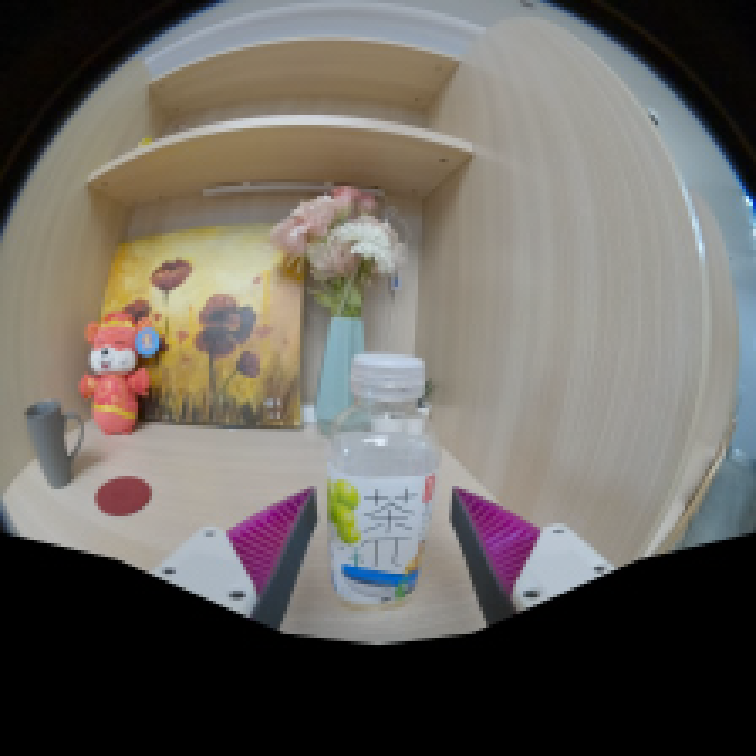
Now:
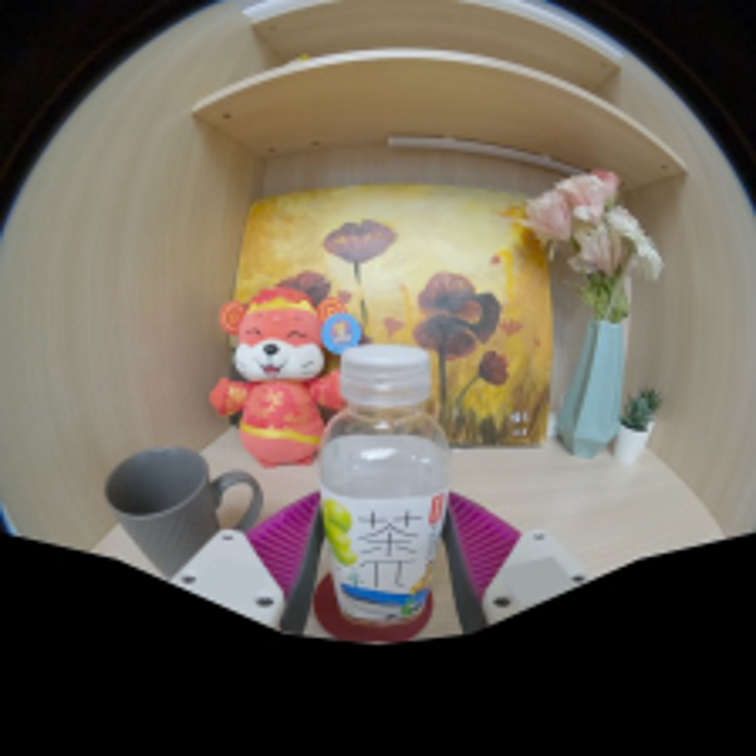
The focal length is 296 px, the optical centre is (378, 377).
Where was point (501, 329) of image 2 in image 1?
[255, 333]
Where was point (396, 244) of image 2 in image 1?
[191, 275]
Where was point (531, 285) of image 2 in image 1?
[284, 296]
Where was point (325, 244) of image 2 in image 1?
[151, 278]
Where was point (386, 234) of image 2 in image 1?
[186, 268]
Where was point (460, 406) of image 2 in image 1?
[224, 394]
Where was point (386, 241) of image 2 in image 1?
[186, 273]
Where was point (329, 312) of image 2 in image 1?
[141, 327]
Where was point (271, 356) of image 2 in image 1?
[104, 356]
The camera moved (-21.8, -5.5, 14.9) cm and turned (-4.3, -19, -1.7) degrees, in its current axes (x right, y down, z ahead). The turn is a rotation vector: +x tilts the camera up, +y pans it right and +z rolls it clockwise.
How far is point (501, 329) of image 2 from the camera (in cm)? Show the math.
In image 1: (255, 333)
Lens distortion: too large to triangulate
Depth by eye: about 38.6 cm
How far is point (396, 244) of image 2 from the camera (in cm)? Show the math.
In image 1: (191, 275)
Lens distortion: too large to triangulate
Depth by eye: about 39.8 cm
